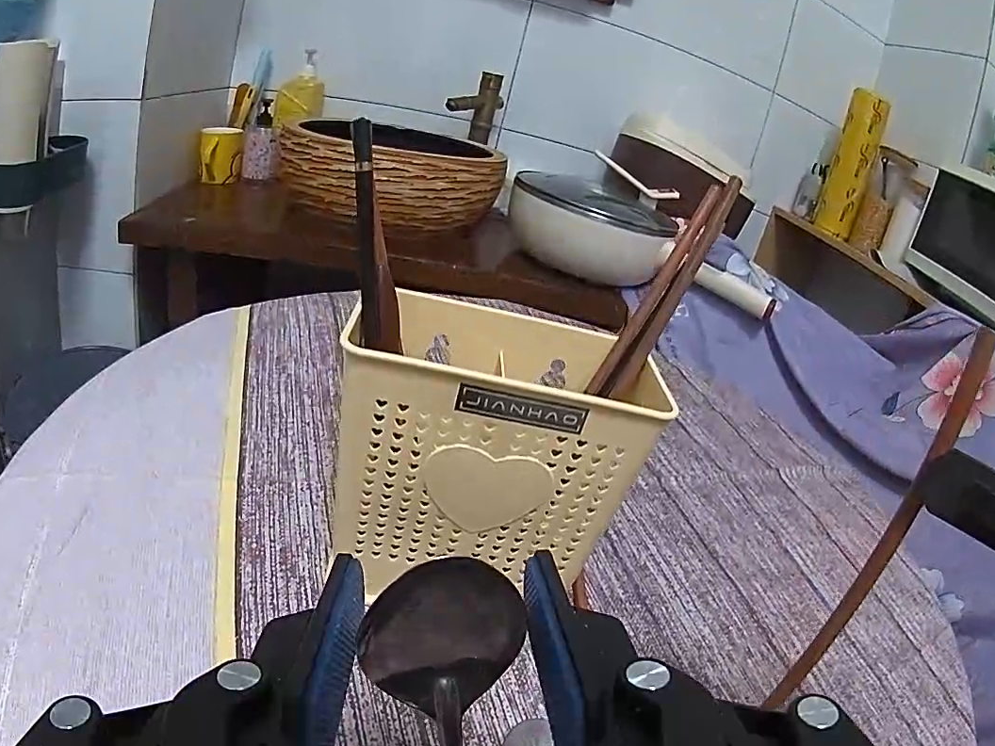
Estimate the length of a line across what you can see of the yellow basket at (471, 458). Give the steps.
True span ≈ 13.3 cm
Edge pixels: (338, 442), (645, 458)
Apparent span = sqrt((645 - 338)^2 + (458 - 442)^2) = 307 px
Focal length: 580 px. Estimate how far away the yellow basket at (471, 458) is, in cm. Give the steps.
Distance from the camera = focal length * true span / apparent span = 580 * 13.3 / 307 = 25.1 cm
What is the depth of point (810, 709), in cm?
6.3
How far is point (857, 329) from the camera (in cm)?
98.7
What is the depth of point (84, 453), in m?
0.341
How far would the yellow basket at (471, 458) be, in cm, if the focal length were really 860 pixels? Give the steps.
Distance from the camera = focal length * true span / apparent span = 860 * 13.3 / 307 = 37.3 cm
